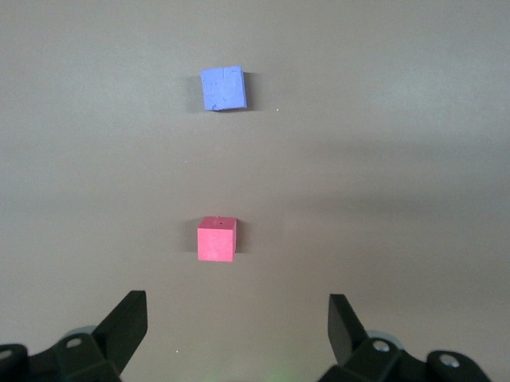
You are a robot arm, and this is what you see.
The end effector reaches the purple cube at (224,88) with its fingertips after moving 4.0cm to the left, 19.3cm up and 31.4cm forward.
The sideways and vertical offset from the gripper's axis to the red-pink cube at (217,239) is 5.8cm to the left and 4.6cm down.
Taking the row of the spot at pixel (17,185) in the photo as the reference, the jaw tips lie below it.
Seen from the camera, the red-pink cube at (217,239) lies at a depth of 52.1cm.
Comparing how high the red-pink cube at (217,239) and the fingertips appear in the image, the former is higher.
